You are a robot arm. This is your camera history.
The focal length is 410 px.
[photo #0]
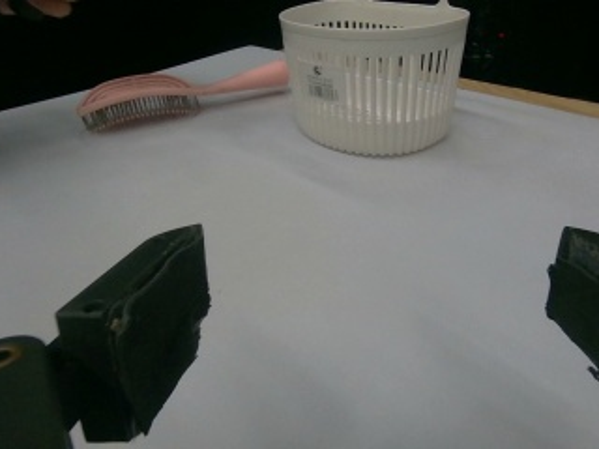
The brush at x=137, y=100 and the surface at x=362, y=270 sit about thirty-four centimetres from each other.
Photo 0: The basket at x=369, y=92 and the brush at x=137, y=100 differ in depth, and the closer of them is the basket.
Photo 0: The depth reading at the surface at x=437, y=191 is twenty-nine centimetres.
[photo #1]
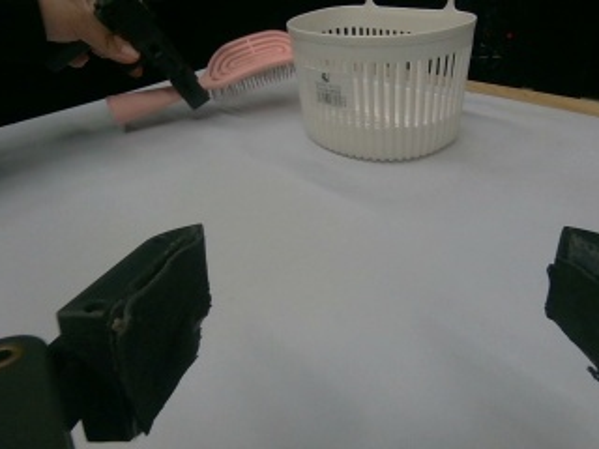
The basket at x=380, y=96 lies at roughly thirty centimetres from the camera.
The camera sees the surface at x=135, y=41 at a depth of thirty-nine centimetres.
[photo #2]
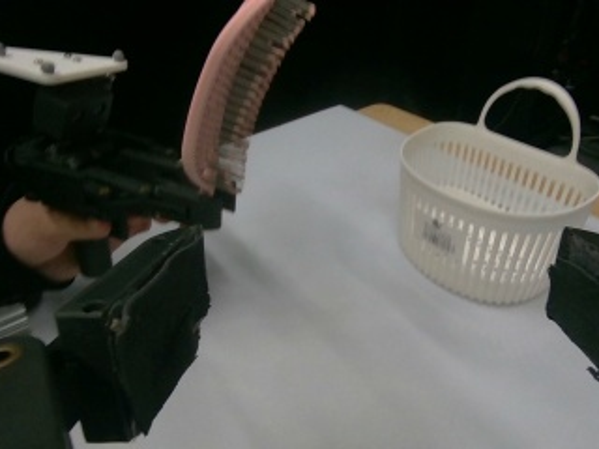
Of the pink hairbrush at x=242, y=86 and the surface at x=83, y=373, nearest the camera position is the surface at x=83, y=373.
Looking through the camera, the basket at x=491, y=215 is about twenty-seven centimetres away.
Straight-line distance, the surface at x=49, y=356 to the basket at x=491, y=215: twenty-seven centimetres.
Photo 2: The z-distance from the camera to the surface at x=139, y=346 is seven centimetres.
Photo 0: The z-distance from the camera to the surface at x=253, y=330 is twenty-one centimetres.
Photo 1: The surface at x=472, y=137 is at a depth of thirty-six centimetres.
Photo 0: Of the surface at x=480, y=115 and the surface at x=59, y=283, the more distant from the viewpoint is the surface at x=480, y=115.
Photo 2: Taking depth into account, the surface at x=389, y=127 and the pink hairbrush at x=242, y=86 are forty-three centimetres apart.
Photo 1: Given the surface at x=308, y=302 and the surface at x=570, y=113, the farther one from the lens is the surface at x=570, y=113.
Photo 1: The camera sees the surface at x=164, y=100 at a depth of forty-five centimetres.
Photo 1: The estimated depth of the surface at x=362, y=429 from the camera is sixteen centimetres.
